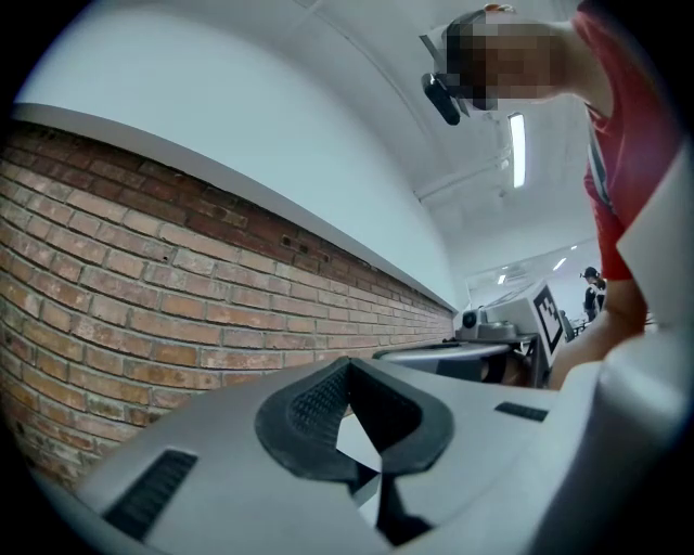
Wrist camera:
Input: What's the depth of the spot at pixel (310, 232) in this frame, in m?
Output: 0.688m.
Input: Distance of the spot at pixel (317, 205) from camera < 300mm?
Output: No.
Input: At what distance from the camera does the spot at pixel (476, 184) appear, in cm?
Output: 205.7cm.
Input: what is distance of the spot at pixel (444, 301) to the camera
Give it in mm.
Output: 1867mm.
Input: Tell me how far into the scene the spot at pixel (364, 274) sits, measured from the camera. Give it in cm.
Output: 91.5cm.
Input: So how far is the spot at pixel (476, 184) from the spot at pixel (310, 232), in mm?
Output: 2957mm.
